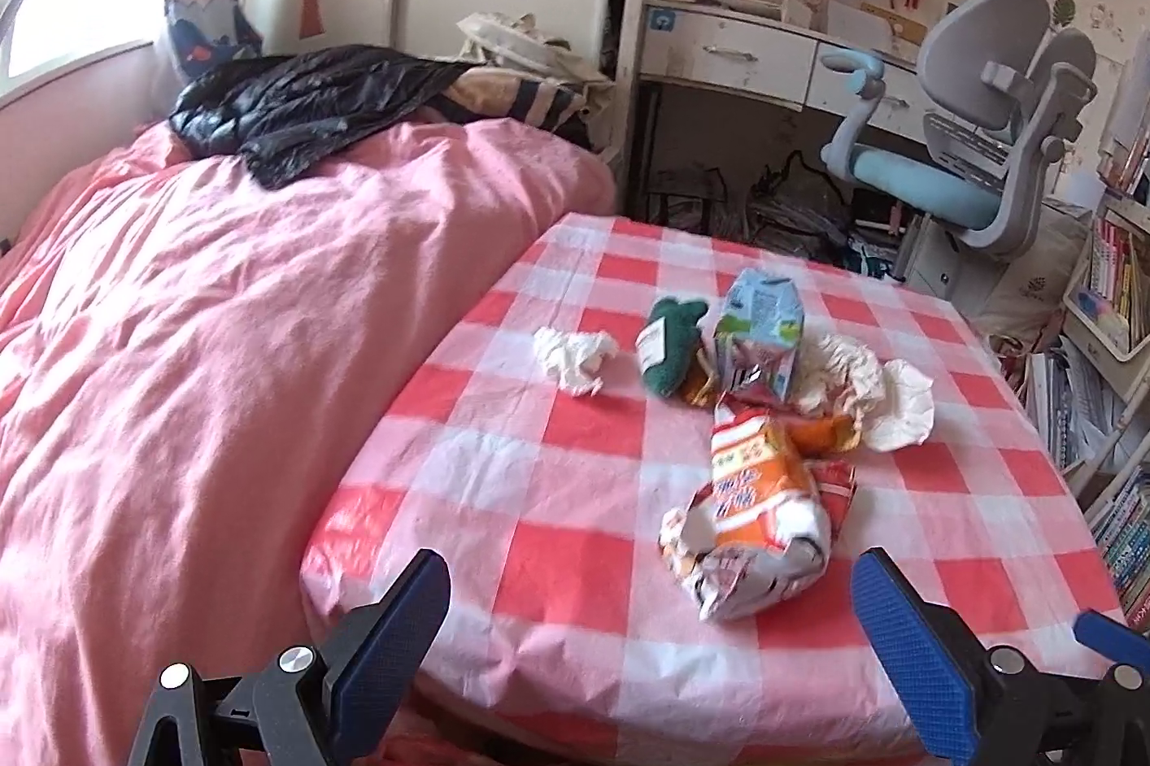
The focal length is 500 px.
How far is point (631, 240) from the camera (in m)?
0.513
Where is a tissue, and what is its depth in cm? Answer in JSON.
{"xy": [573, 358], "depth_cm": 31.4}
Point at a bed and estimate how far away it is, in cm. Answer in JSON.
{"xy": [244, 341], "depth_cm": 22.5}
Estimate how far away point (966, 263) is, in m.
0.989
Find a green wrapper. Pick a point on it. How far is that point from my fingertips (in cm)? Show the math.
Where the fingertips would meet: pixel (646, 544), depth ≈ 13.1 cm
Green wrapper: pixel (668, 358), depth ≈ 31.0 cm
Forward = object depth − fingertip depth = 31.0 − 13.1 = 17.9 cm
Right of the fingertips ≈ 1.4 cm
Down from the fingertips ≈ -6.9 cm
Distance = √(forward² + right² + down²) = √(17.9² + 1.4² + (-6.9)²) = 19.2 cm
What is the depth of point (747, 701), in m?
0.176
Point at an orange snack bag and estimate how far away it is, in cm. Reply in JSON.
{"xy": [751, 528], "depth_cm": 22.6}
